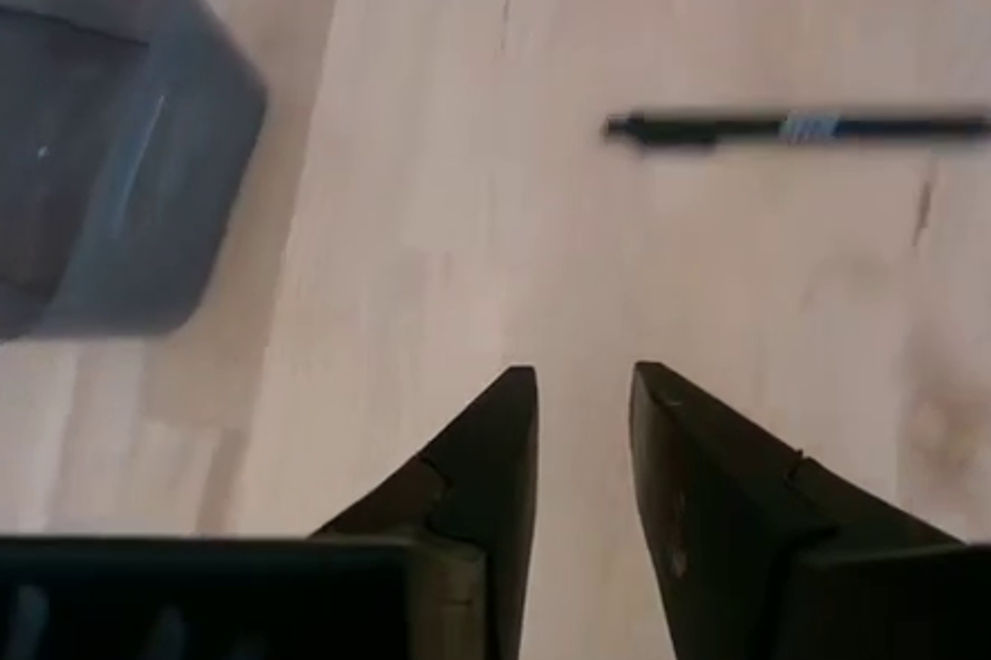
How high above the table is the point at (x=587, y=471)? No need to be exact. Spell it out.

zero centimetres

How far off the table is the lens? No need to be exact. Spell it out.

twenty-seven centimetres

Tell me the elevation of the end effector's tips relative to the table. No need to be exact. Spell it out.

sixteen centimetres

